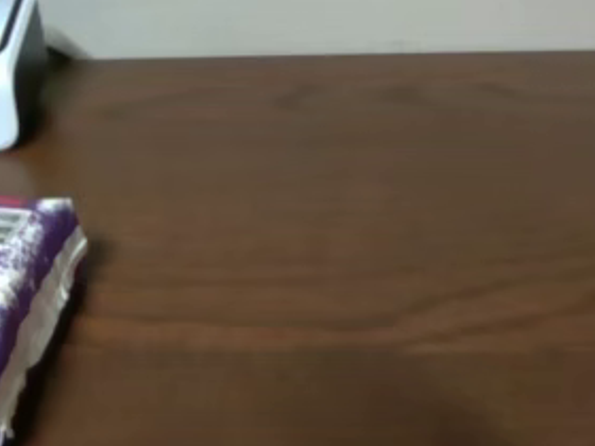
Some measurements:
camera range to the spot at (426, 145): 47 centimeters.
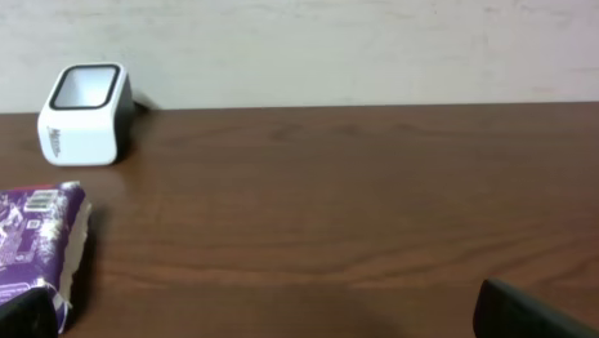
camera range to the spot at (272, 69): 57 centimeters.
